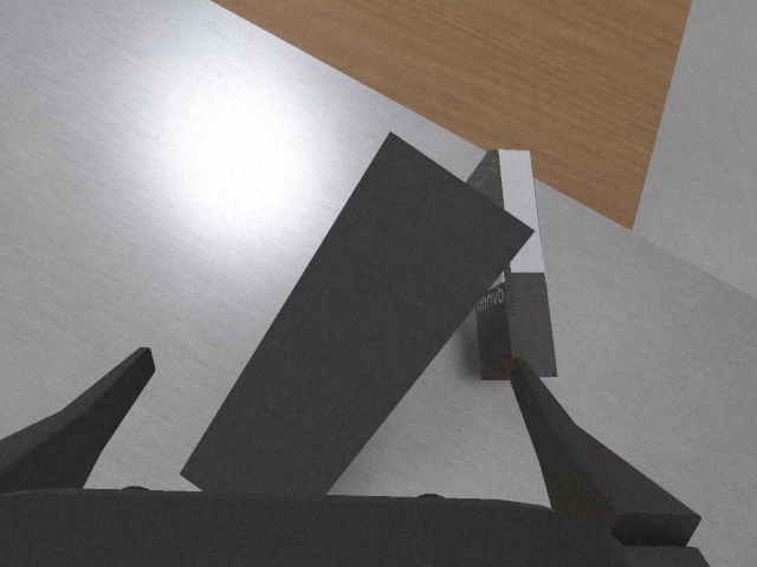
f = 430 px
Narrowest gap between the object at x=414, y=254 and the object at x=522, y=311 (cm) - 1.5 centimeters
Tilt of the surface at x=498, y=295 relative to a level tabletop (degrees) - 89°
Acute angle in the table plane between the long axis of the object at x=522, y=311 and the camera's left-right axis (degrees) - 88°
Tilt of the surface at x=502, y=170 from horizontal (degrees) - 0°
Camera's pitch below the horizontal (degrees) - 75°
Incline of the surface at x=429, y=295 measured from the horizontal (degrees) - 33°
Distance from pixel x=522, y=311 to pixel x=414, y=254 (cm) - 8.1 centimeters
